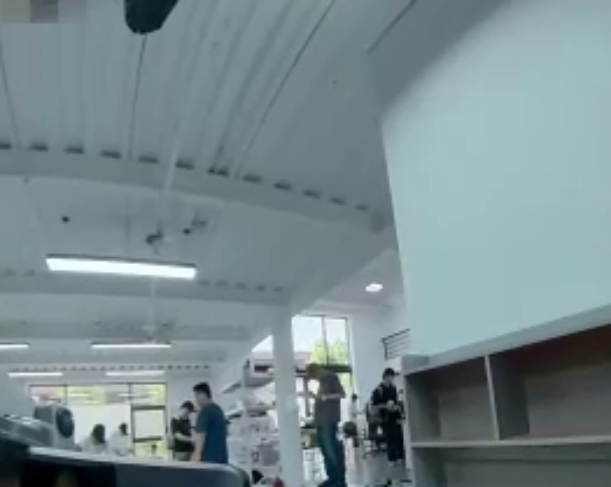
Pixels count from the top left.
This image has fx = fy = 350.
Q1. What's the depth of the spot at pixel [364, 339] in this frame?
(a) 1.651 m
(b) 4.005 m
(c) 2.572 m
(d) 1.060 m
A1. (b)

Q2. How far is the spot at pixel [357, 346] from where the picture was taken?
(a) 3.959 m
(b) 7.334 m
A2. (a)

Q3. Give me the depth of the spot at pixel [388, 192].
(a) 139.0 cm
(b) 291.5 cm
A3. (b)

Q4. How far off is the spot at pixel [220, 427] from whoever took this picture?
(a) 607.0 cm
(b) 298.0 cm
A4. (b)

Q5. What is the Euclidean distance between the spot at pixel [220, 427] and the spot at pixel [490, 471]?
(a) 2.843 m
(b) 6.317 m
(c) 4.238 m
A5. (a)

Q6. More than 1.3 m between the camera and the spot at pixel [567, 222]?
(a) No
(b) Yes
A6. (a)

